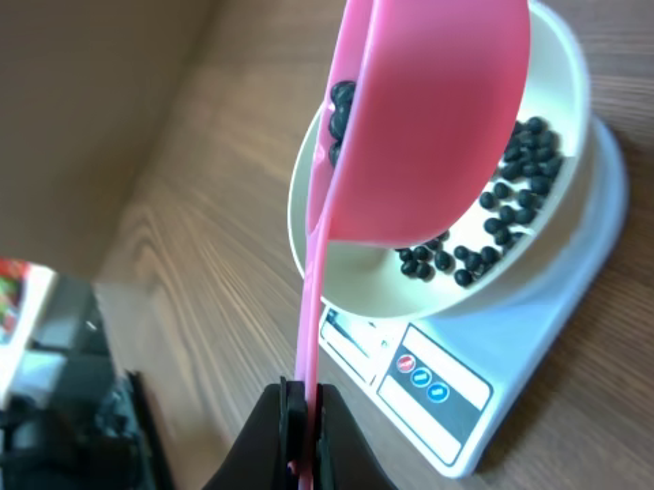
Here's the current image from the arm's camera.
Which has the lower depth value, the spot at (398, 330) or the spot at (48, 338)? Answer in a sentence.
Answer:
Checking the spot at (398, 330) against the spot at (48, 338), the one with less depth is the spot at (398, 330).
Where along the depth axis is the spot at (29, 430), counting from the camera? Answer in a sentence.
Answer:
The spot at (29, 430) has a depth from the camera of 43.8 centimeters.
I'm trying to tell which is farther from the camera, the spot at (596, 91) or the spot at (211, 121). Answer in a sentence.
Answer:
Of the two, the spot at (596, 91) and the spot at (211, 121), the farther is the spot at (211, 121).
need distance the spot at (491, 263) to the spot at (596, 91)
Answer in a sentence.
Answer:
The segment joining the spot at (491, 263) and the spot at (596, 91) has a length of 12.4 centimeters.
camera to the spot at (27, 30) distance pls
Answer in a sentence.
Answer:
Along the camera's viewing axis, the spot at (27, 30) is 71.7 centimeters out.
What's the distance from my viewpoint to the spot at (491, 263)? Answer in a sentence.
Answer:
From the lens, the spot at (491, 263) is about 23.5 centimeters away.
